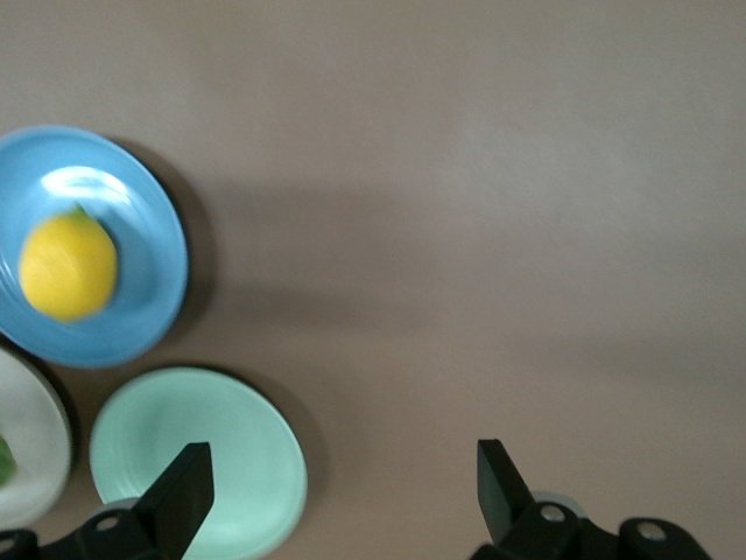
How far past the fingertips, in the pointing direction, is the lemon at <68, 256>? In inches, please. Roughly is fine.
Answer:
7 inches more.
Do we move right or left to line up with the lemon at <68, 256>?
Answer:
I'd say left.
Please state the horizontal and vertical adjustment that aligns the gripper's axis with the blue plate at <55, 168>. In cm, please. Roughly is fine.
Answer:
You'd move 25 centimeters to the left and 13 centimeters up.
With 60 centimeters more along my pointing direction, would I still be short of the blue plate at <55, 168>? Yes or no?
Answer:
no
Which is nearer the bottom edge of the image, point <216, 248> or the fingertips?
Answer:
The fingertips are closer to the bottom edge than point <216, 248>.
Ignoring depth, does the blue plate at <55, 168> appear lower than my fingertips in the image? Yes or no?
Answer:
No.
